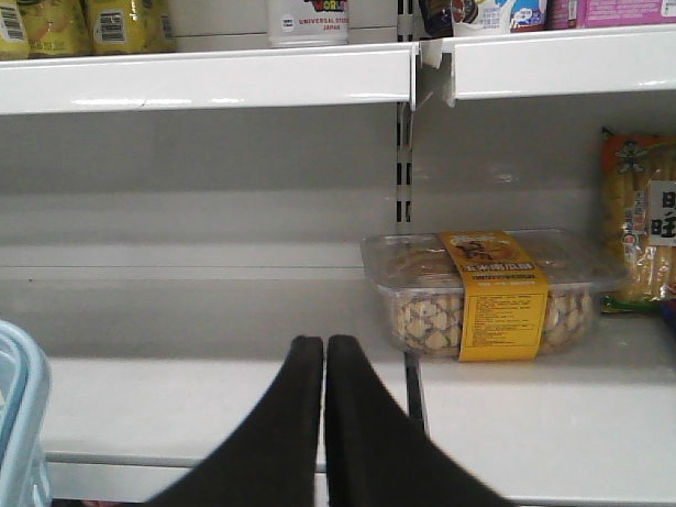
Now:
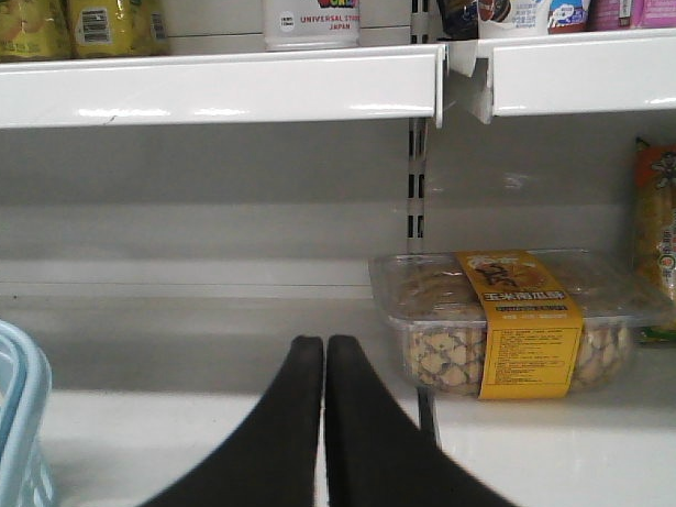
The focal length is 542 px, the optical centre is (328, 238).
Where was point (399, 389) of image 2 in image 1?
[387, 354]
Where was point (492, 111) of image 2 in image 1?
[455, 96]
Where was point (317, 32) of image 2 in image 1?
[312, 32]
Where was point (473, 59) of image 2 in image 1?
[440, 54]
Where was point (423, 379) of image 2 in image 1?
[409, 344]
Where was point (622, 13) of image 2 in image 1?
[570, 16]
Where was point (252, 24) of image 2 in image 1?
[252, 25]
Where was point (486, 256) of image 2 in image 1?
[466, 236]
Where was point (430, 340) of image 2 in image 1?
[414, 307]
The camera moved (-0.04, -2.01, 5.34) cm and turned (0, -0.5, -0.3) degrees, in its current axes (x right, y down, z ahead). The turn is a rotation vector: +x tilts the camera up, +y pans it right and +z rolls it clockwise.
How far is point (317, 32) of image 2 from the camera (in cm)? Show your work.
In image 1: (312, 32)
Lens distortion: small
With the camera's turn undone = (312, 32) rotated by (0, 0.5, 0.3) degrees = (318, 32)
Parallax in x = 318 - 317 = 1 px, too small to triangulate
Depth by eye ≈ 27.1 cm
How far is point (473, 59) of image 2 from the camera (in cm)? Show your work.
In image 1: (440, 54)
Lens distortion: small
With the camera's turn undone = (440, 54) rotated by (0, 0.5, 0.3) degrees = (446, 54)
Parallax in x = 446 - 473 = -27 px
Pixels from centre = 446 - 328 = 118 px
Depth = (focal length × move right - pixels from centre × move ahead) / parallax = (542 × (-0.04) - 118 × 5.34) / (-27) = (-21.68 - 630.12) / (-27) = -651.8 / (-27) = 24.1 cm
